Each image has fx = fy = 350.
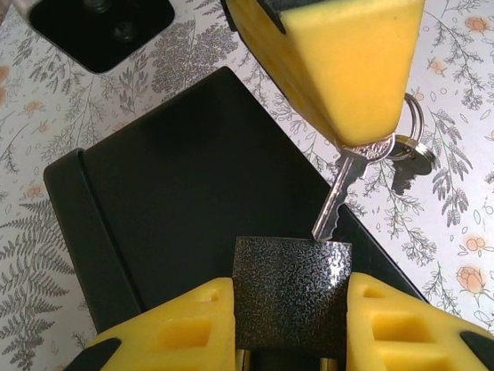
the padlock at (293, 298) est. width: 0.026 m
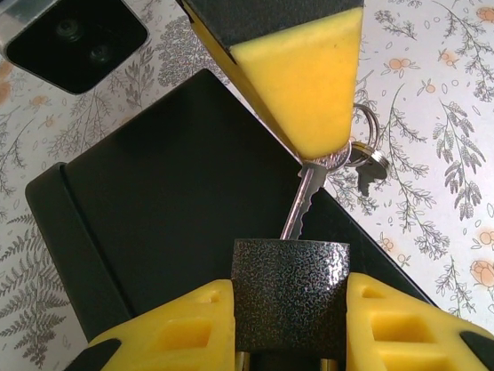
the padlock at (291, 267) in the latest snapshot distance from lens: 0.088 m
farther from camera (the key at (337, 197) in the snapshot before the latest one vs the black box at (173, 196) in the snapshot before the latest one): the black box
